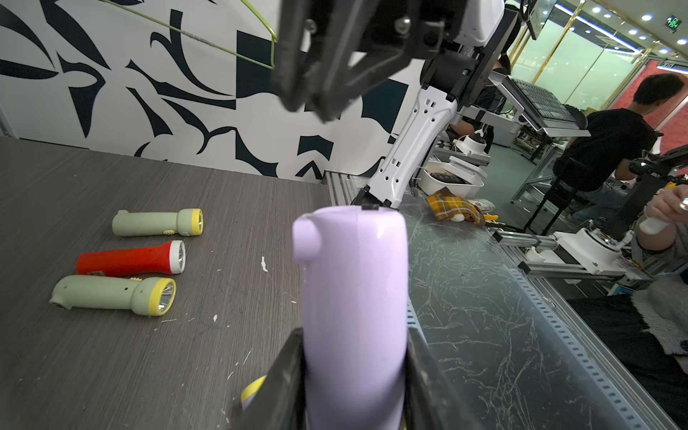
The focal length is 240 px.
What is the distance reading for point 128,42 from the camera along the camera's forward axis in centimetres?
50.1

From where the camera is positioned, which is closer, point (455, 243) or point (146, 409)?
point (146, 409)

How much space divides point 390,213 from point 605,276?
102.6cm

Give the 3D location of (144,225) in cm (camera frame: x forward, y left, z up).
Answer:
(39.9, 34.3, -3.0)

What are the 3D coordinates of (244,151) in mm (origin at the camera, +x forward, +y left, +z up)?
(682, 302, 146)

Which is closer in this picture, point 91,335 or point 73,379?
point 73,379

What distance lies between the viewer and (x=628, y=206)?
71.6 cm

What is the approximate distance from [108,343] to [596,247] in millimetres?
1137

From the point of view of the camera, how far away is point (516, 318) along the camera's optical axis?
1.729 ft

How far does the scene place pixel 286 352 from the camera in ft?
0.261

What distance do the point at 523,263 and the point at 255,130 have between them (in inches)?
32.04

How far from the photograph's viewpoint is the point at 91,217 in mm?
412

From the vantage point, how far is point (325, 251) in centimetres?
6.7

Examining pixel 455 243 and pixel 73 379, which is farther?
pixel 455 243

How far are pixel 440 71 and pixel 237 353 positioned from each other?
0.489m

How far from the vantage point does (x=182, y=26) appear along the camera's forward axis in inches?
19.81

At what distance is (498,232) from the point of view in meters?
0.751

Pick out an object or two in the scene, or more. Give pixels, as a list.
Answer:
- lilac flashlight (352, 298)
